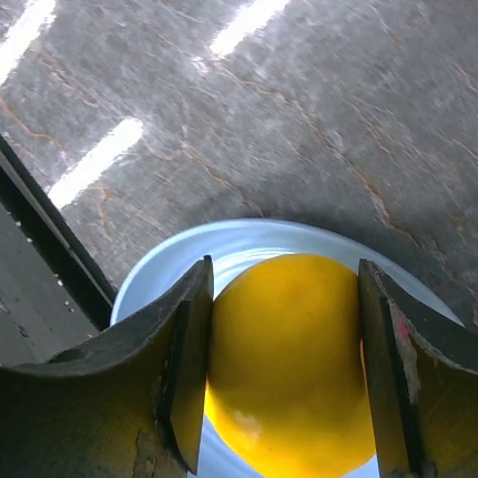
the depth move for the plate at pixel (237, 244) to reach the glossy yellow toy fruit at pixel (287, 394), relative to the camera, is closer
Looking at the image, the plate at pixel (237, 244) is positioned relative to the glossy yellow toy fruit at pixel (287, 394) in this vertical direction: up.
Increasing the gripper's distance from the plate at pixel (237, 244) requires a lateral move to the right.
